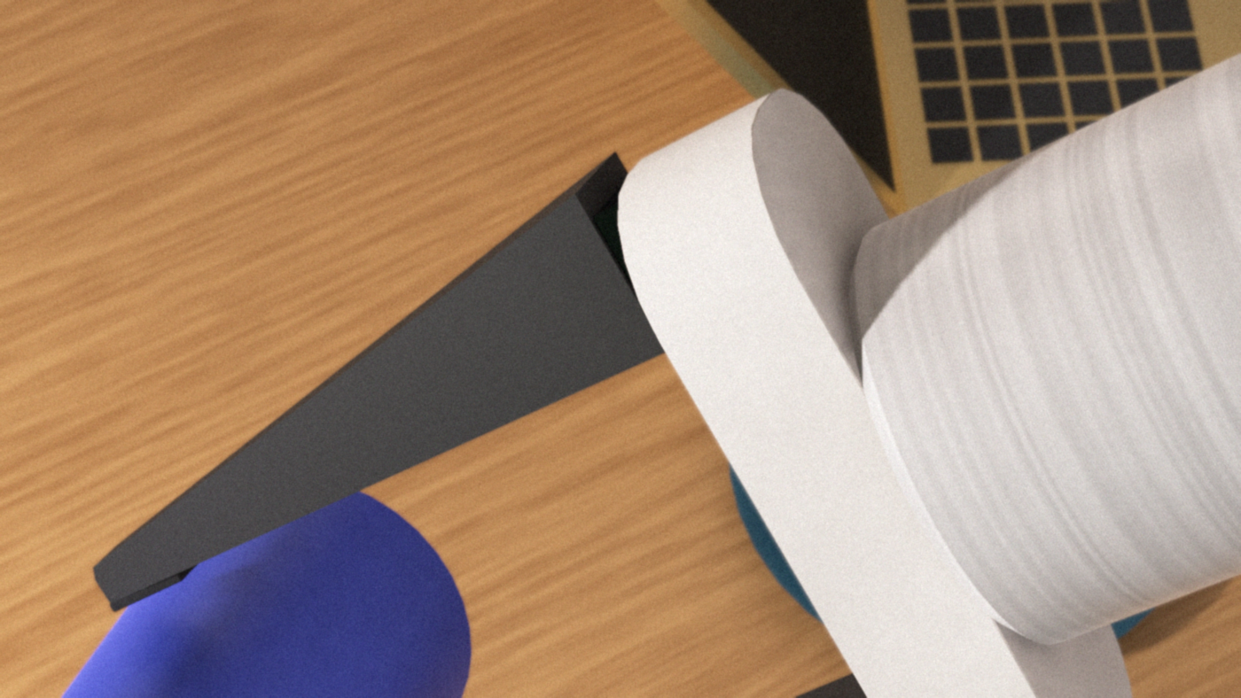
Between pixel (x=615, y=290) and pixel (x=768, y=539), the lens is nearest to pixel (x=615, y=290).
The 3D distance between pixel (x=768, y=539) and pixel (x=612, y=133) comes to 0.190 m.
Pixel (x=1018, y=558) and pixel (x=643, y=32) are 0.631 m apart.
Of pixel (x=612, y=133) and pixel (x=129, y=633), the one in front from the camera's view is pixel (x=129, y=633).
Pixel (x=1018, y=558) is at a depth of 0.354 m.
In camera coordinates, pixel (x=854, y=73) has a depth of 0.906 m.
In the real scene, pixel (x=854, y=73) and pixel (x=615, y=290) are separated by 0.540 m, point to point.
